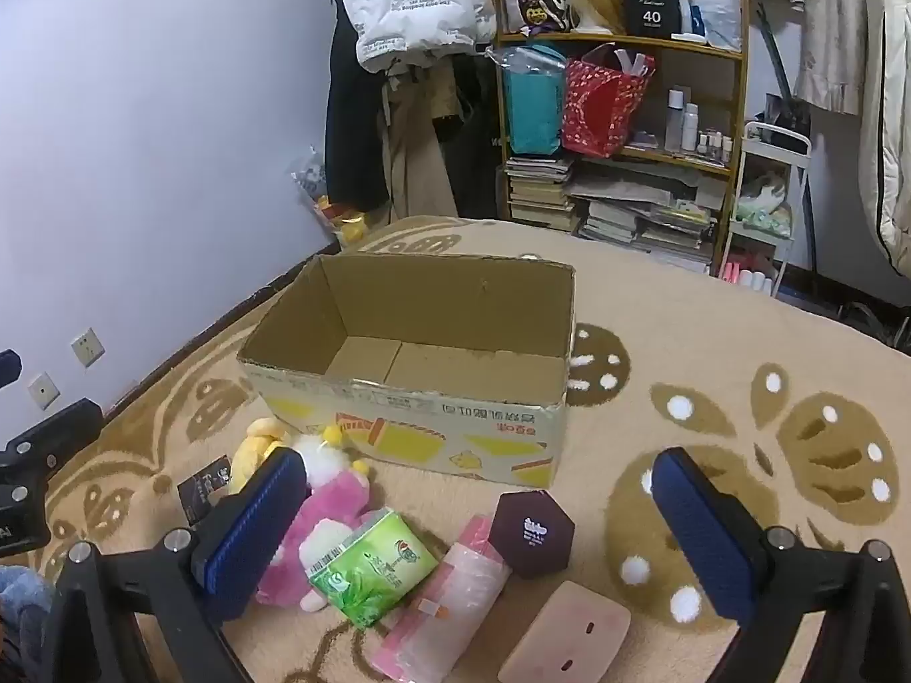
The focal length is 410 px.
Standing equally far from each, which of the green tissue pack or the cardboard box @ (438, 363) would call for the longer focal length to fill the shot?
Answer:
the green tissue pack
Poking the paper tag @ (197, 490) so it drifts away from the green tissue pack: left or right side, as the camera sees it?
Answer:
right
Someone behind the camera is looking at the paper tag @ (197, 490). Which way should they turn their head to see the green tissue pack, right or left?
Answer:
right
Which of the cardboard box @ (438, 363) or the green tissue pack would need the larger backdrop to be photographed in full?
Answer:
the cardboard box
